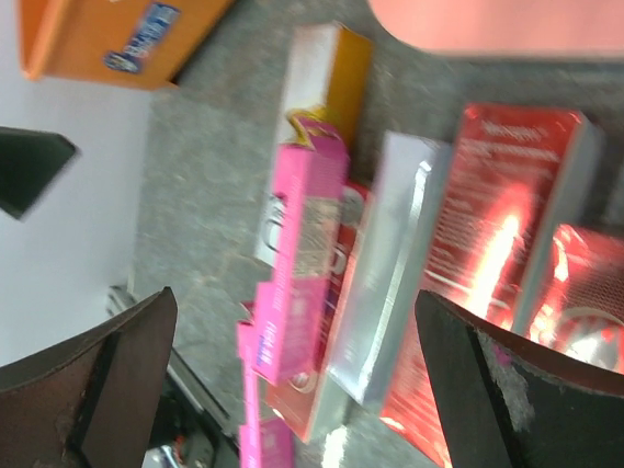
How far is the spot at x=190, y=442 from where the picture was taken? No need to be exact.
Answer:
0.52 m from the camera.
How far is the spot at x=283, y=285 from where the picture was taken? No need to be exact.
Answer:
0.28 m from the camera.
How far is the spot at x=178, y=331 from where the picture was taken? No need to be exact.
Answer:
0.57 m from the camera.
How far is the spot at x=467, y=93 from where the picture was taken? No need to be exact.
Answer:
0.27 m from the camera.
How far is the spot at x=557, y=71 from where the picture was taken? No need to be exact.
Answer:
0.23 m from the camera.
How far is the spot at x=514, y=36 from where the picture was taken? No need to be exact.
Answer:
0.22 m from the camera.
